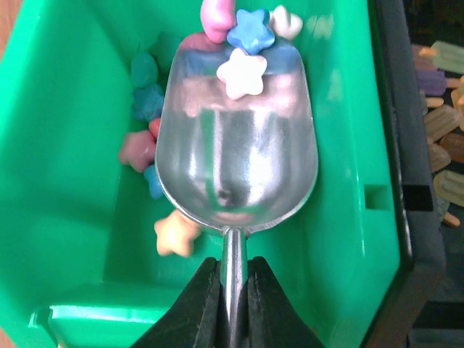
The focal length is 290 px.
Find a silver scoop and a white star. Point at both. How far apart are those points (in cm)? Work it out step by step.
Silver scoop: at (235, 145), depth ≈ 12.4 cm
White star: at (241, 75), depth ≈ 13.2 cm
Gap across the image ≈ 3.4 cm
Depth gap = 13.2 - 12.4 = 0.8 cm
Distance = sqrt(gap across the image^2 + depth gap^2) = sqrt(3.4^2 + 0.8^2) = 3.5 cm
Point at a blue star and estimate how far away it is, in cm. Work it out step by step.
Location: (250, 30)
Edge pixels: (229, 31), (272, 31)
Size in pixels = 272 - 229 = 43 px
Physical size ≈ 2.1 cm
Depth = focal length * physical size / size in pixels = 290 * 2.1 / 43 = 14.2 cm
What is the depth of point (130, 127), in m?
0.163
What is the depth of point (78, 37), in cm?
11.8
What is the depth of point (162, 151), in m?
0.112
